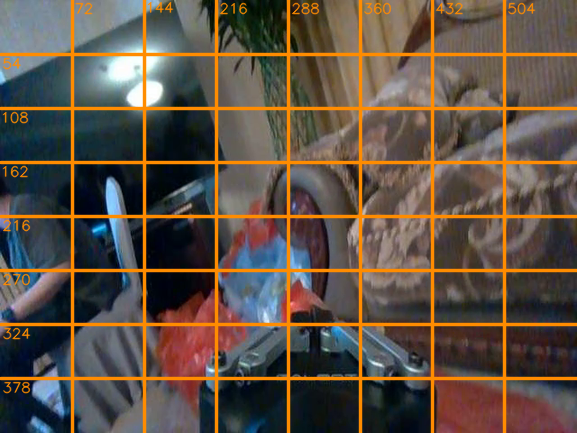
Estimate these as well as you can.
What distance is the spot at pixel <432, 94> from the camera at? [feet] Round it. Roughly 3 feet.
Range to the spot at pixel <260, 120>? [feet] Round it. Roughly 9 feet.
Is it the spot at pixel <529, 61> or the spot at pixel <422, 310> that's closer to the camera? The spot at pixel <422, 310>.
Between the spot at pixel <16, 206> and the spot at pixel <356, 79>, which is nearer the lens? The spot at pixel <16, 206>.
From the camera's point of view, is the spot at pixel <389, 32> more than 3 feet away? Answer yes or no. Yes.
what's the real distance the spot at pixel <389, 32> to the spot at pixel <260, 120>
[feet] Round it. Roughly 4 feet.
